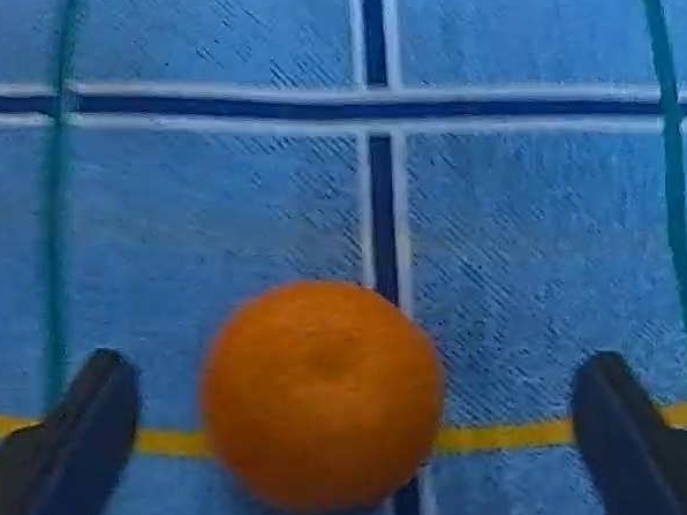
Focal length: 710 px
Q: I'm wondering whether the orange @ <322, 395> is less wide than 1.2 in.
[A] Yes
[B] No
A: [B]
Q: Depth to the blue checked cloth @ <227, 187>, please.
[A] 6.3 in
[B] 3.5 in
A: [A]
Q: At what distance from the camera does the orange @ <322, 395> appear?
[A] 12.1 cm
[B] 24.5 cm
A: [A]
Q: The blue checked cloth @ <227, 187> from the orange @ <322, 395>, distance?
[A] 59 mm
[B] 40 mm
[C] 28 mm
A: [A]
